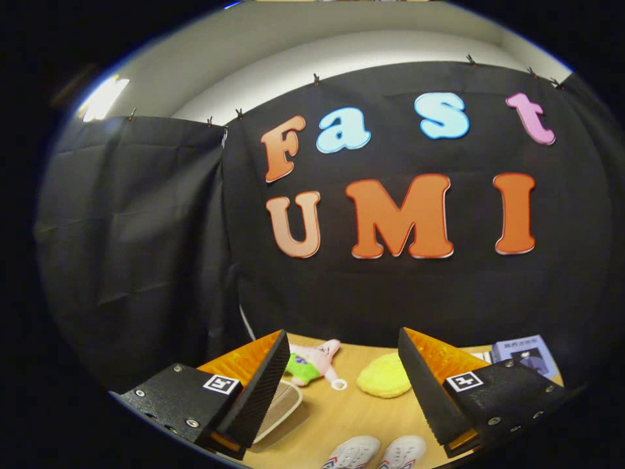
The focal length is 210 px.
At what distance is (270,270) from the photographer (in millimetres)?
1062

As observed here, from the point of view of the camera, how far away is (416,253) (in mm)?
676

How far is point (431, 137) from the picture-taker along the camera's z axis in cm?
60.7

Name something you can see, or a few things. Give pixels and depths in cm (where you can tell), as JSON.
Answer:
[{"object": "black cloth wall", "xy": [150, 247]}, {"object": "blue booklet", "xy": [525, 354]}, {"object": "wooden table", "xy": [352, 410]}, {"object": "pink star-shaped plush toy", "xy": [317, 363], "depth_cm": 51.9}]

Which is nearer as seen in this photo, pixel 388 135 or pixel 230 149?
pixel 388 135

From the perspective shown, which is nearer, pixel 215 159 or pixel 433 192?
pixel 433 192

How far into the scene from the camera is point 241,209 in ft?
3.737

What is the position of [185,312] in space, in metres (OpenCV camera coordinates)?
(-0.648, 0.425, 0.858)

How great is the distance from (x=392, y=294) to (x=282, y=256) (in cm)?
53.9

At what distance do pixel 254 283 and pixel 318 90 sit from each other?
1220 millimetres

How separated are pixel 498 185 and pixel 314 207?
72.6 centimetres

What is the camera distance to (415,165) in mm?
654

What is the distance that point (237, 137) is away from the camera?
1.146m

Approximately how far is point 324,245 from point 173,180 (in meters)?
0.882

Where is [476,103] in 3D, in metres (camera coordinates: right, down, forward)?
(0.598, -0.608, 0.480)

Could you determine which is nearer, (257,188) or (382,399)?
(382,399)

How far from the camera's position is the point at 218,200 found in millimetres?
1128

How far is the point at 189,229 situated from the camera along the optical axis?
96.3 cm
